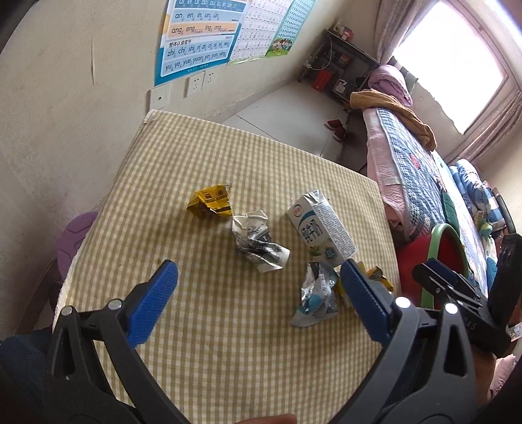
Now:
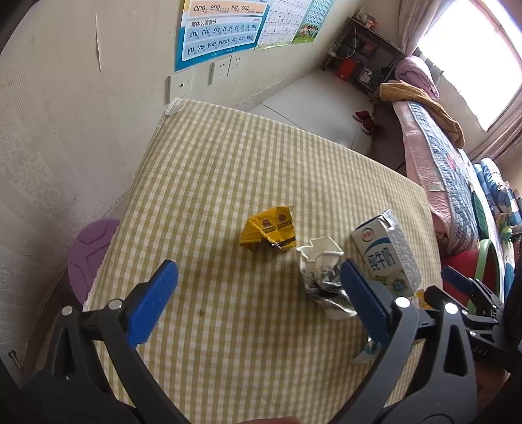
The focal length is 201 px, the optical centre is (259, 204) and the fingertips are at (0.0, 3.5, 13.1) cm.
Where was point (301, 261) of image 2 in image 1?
[234, 225]
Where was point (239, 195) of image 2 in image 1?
[193, 180]
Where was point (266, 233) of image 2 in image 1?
[207, 203]
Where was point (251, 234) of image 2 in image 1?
[194, 202]
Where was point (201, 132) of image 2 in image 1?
[169, 136]
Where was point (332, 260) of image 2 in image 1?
[257, 222]
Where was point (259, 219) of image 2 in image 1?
[202, 193]
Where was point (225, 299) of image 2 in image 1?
[176, 251]
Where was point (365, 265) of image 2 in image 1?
[300, 237]
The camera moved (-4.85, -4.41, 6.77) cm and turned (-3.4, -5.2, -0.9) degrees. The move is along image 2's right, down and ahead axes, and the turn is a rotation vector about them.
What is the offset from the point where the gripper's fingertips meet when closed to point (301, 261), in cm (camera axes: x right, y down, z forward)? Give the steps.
In image 1: (234, 225)
Lens distortion: small
With the camera's turn undone = (234, 225) rotated by (3.4, 5.2, 0.9) degrees = (252, 213)
Disparity in x = 252 - 301 = -49 px
Pixels from centre = 252 - 259 = -7 px
Depth = (focal length * move right - pixels from centre * move ahead) / disparity = (201 * (-4.85) - (-7) * 6.77) / (-49) = (-974.85 - (-47.39)) / (-49) = -927.46 / (-49) = 18.9 cm
Right of the camera: about 4.1 cm
Down from the camera: about 5.6 cm
Offset = (right, down, depth) - fingertips = (4.1, 5.6, 18.9) - (0.0, 3.5, 13.1) = (4.1, 2.1, 5.8) cm
Between the fingers? no
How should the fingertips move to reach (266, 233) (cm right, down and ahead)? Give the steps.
In image 1: (207, 203)
Lens distortion: small
With the camera's turn undone = (207, 203) rotated by (3.4, 5.2, 0.9) degrees = (226, 191)
Disparity in y = 191 - 233 = -42 px
Pixels from centre = 191 - 204 = -13 px
Depth = (focal length * move down - pixels from centre * move ahead) / disparity = (201 * (-4.41) - (-13) * 6.77) / (-42) = (-886.41 - (-88.01)) / (-42) = -798.4 / (-42) = 19.0 cm
Right of the camera = (x - centre x) * depth / focal length = (266 - 259) * 19.0 / 201 = 0.7 cm
Down from the camera = (y - centre y) * depth / focal length = (233 - 204) * 19.0 / 201 = 2.7 cm
Offset = (right, down, depth) - fingertips = (0.7, 2.7, 19.0) - (0.0, 3.5, 13.1) = (0.7, -0.8, 5.9) cm
Between the fingers? no
